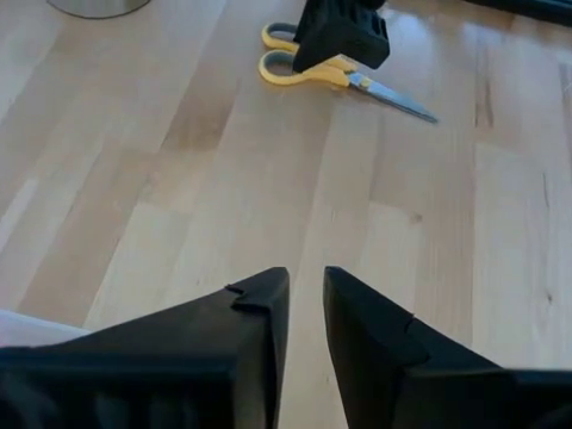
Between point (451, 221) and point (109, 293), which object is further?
point (451, 221)

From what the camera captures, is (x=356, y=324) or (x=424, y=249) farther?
(x=424, y=249)

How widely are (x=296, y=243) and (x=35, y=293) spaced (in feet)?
0.650

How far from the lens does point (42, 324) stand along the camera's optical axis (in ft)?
0.770

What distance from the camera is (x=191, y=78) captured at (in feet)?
1.216

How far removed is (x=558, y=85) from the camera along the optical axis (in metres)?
0.441

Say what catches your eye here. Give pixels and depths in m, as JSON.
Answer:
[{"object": "scissors", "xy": [333, 69], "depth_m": 0.391}]

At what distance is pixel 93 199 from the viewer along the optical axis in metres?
0.302

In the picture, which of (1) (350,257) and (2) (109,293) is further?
(1) (350,257)

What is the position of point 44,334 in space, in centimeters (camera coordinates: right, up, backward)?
(-15.6, -7.8, -23.7)

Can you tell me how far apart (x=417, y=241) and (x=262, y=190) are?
0.137 meters

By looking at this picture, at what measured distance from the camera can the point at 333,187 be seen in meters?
0.341

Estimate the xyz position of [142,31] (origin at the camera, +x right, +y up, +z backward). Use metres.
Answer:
(-0.148, 0.189, -0.387)

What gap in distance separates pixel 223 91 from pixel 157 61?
7.4 cm

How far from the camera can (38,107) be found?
13.02 inches

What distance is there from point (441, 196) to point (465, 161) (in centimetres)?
5.0

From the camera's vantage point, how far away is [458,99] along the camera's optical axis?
0.409 m

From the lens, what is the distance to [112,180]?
0.312 meters
